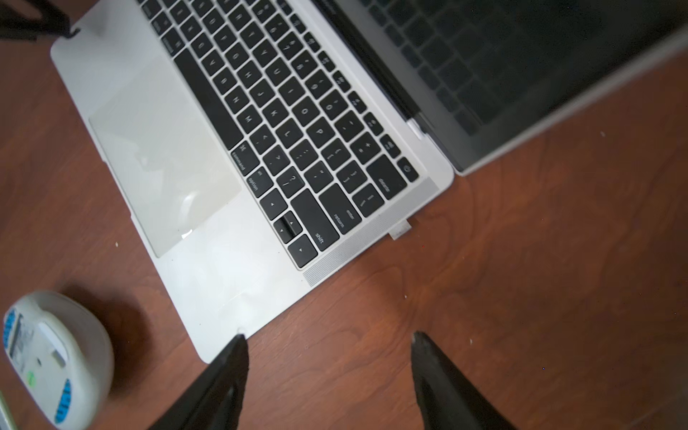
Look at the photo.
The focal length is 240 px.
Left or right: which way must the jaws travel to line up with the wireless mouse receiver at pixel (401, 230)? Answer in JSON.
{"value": "right"}
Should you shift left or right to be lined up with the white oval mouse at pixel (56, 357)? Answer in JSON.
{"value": "left"}
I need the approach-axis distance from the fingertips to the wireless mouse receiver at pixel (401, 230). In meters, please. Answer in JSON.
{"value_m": 0.080}
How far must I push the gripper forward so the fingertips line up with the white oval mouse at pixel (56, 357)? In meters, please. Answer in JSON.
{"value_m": 0.042}
